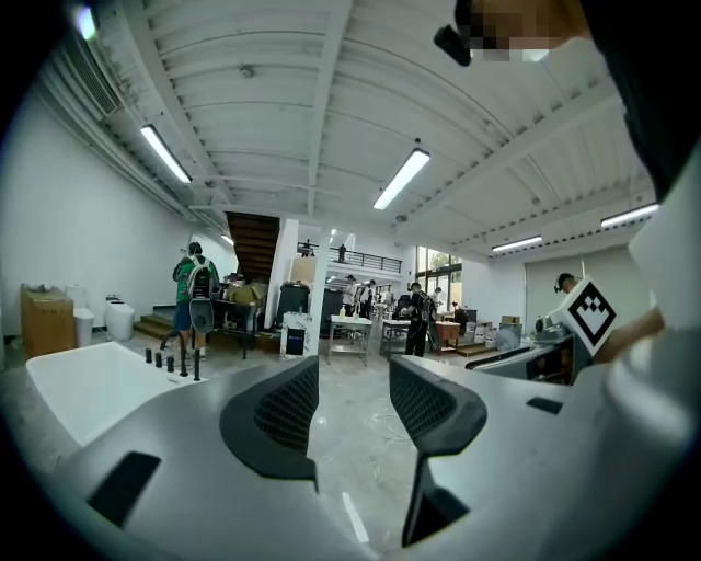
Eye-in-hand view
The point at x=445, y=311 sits 17.5 ft from the camera.
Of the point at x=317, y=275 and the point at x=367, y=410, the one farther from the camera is the point at x=317, y=275.
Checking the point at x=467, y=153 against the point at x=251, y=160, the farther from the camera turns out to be the point at x=251, y=160.
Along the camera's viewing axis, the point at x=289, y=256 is 14.4 ft out.
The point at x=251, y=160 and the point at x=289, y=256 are 9.1 ft apart.
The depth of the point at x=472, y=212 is 8.2 ft.
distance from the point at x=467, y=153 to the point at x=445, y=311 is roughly 16.7 ft
